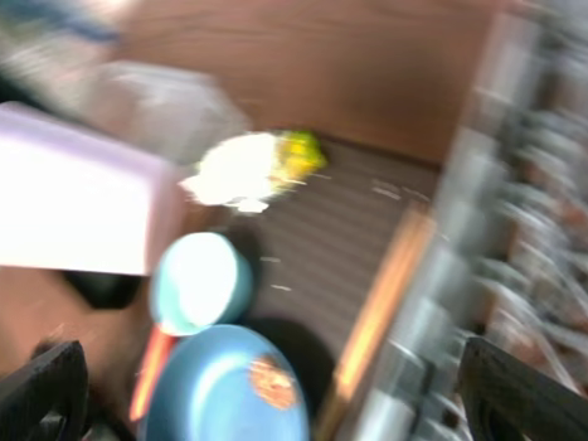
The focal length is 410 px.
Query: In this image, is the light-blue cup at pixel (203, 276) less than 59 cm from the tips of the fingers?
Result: Yep
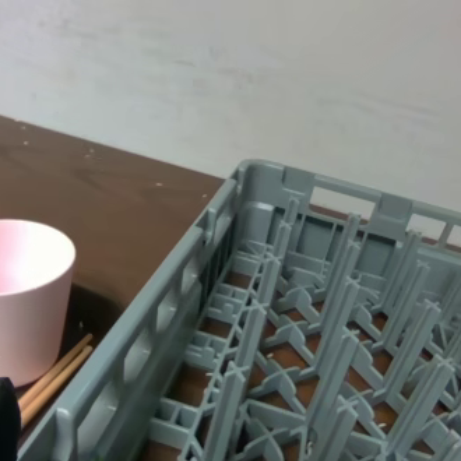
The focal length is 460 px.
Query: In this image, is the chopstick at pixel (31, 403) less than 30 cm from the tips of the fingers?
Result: Yep
